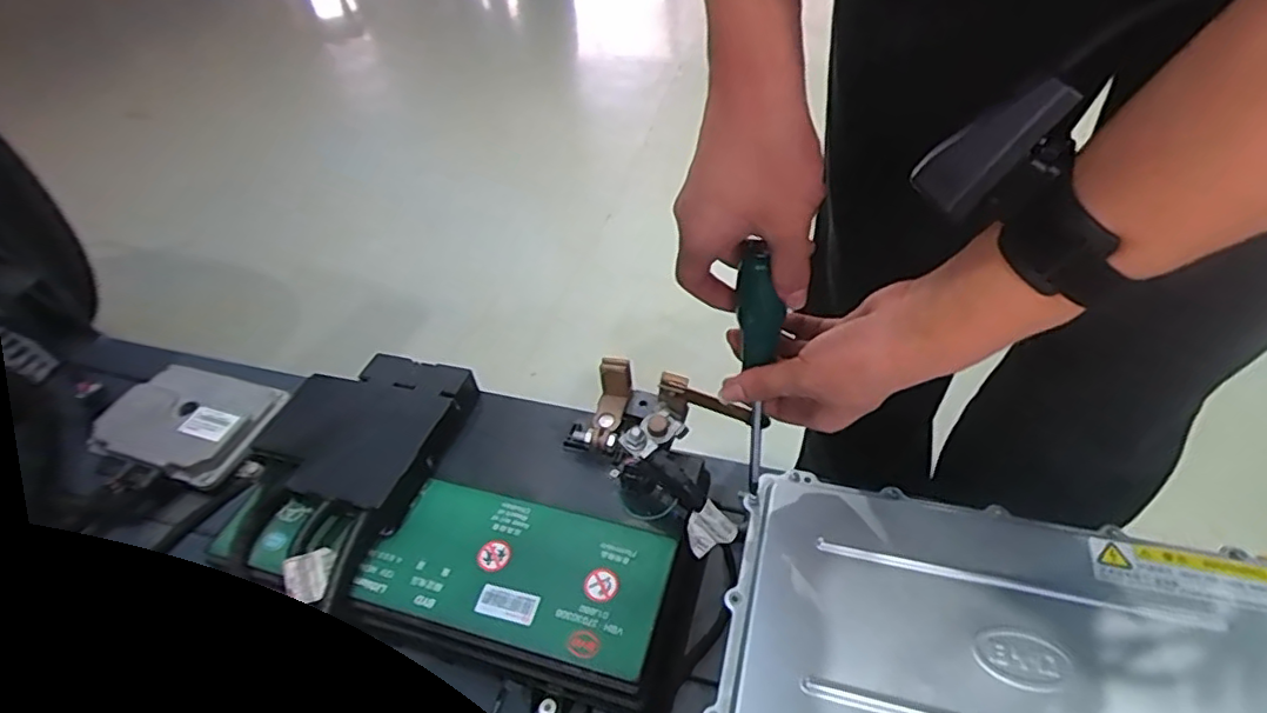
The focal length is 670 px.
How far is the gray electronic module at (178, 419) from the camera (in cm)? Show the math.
Edges: (89, 441), (289, 396)
Physical span ≈ 19.8 cm
Apparent span = sqrt((289 - 89)^2 + (441 - 396)^2) = 205 px
Depth = focal length * physical span / apparent span = 670 * 19.8 / 205 = 64.7 cm
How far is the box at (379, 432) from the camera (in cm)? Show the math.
Edges: (258, 436), (456, 434)
Physical span ≈ 16.8 cm
Apparent span = sqrt((456 - 258)^2 + (436 - 434)^2) = 198 px
Depth = focal length * physical span / apparent span = 670 * 16.8 / 198 = 56.8 cm
